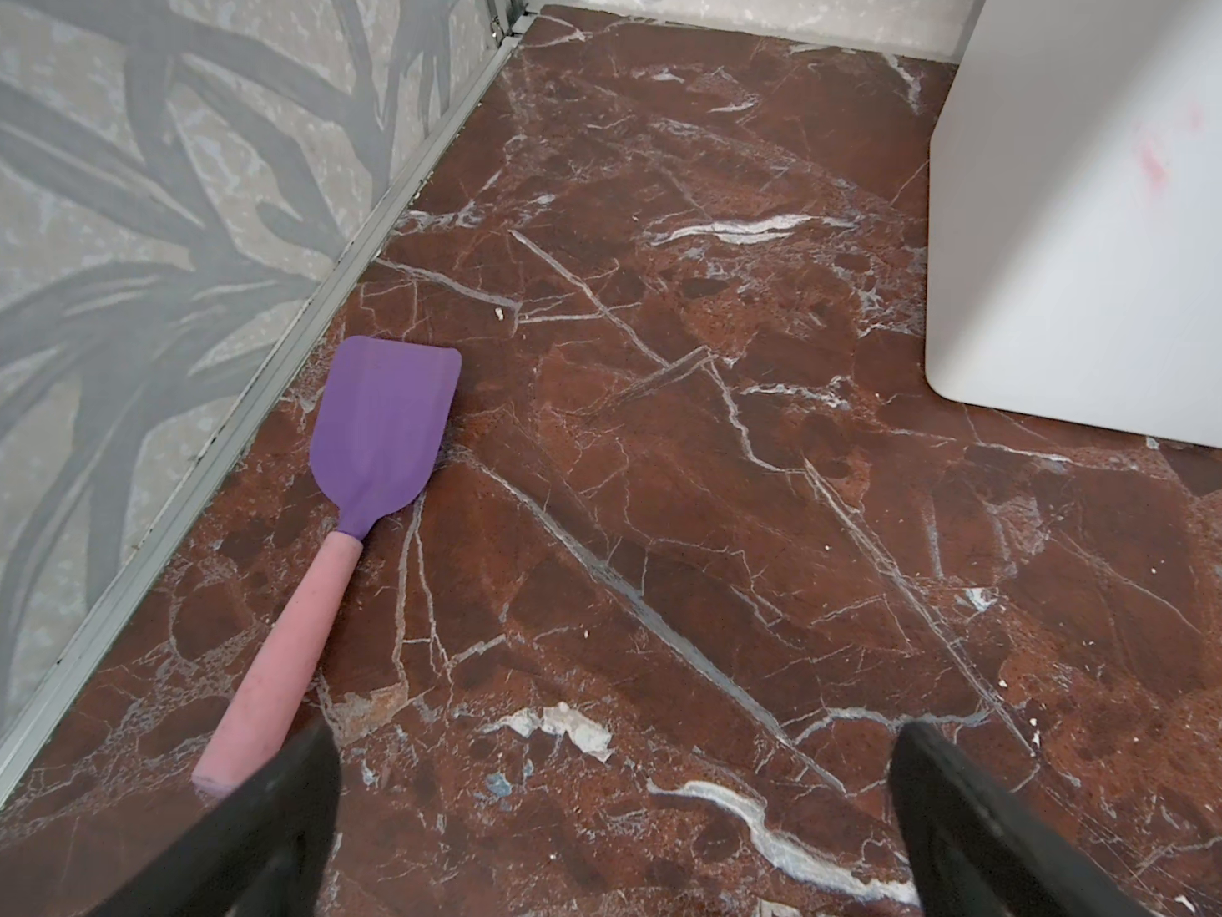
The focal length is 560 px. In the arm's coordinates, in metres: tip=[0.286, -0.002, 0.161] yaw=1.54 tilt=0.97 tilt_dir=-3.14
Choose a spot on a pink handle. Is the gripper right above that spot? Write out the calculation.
Pink handle: pixel (254, 726)
Going straight down, the gripper lands at: (631, 770)
Gap right in the image ~ -0.148 m
Gap up in the image ~ 0.015 m
Image right, in the arm's axes = (cos(yaw), sin(yaw)) = (cos(1.54), sin(1.54)) = (0.031, 1.000)
Image up, in the arm's axes = (-sin(yaw), cos(yaw)) = (-1.000, 0.031)
Move = gap right * image right + gap up * image up = -0.148 * (0.031, 1.000) + 0.015 * (-1.000, 0.031) = (-0.020, -0.148) m
Goal = tip + move = (0.286, -0.002) + (-0.020, -0.148) = (0.266, -0.150) m
Length of the move = sqrt((-0.020)**2 + (-0.148)**2) = 0.149 m
Lined up (within 0.02 m)? 0.149 >= 0.02, so no
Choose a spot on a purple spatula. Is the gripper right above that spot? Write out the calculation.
Purple spatula: pixel (393, 382)
Going straight down, the gripper lands at: (631, 770)
Gap right in the image ~ -0.119 m
Gap up in the image ~ 0.167 m
Image right, in the arm's axes = (cos(yaw), sin(yaw)) = (cos(1.54), sin(1.54)) = (0.031, 1.000)
Image up, in the arm's axes = (-sin(yaw), cos(yaw)) = (-1.000, 0.031)
Move = gap right * image right + gap up * image up = -0.119 * (0.031, 1.000) + 0.167 * (-1.000, 0.031) = (-0.171, -0.114) m
Goal = tip + move = (0.286, -0.002) + (-0.171, -0.114) = (0.115, -0.116) m
Length of the move = sqrt((-0.171)**2 + (-0.114)**2) = 0.206 m
Lined up (within 0.02 m)? 0.206 >= 0.02, so no
